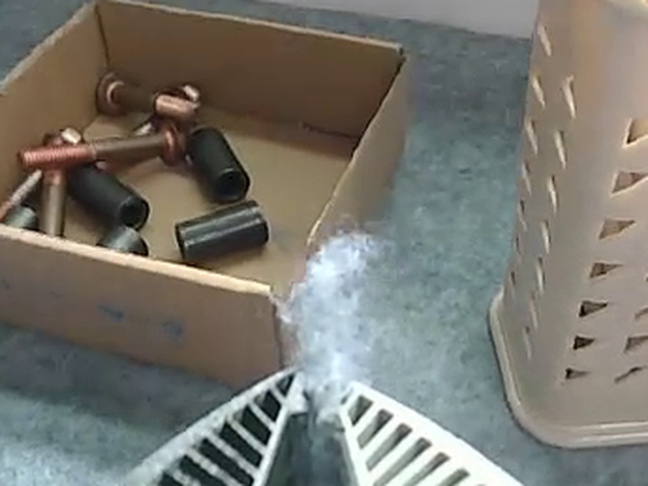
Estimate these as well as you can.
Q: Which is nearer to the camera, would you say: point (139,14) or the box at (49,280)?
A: box at (49,280)
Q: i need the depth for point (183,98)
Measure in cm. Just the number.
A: 40.6
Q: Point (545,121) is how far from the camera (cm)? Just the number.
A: 23.1
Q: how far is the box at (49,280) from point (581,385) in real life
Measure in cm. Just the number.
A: 17.9
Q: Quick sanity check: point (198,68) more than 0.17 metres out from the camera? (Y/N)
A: Y
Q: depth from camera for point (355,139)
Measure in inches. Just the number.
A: 15.6
